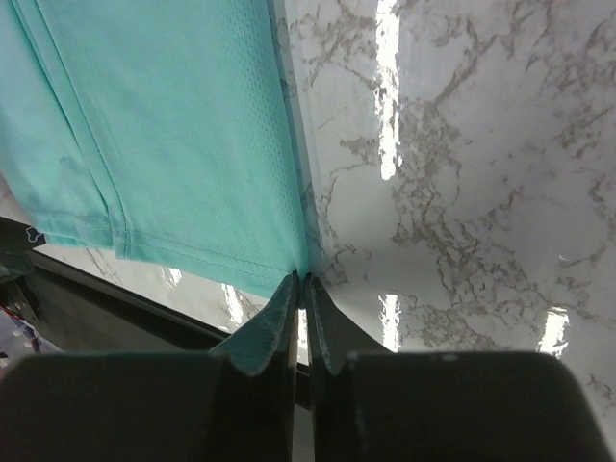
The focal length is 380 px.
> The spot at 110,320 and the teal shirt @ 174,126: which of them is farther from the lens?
The spot at 110,320 lies farther out.
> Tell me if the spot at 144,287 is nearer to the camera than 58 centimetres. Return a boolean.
True
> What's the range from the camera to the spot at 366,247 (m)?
Roughly 0.129 metres.
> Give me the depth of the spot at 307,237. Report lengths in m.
I'd estimate 0.142 metres.
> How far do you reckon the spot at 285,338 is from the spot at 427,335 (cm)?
About 6.9 centimetres.
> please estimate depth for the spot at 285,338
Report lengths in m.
Looks like 0.086 metres.
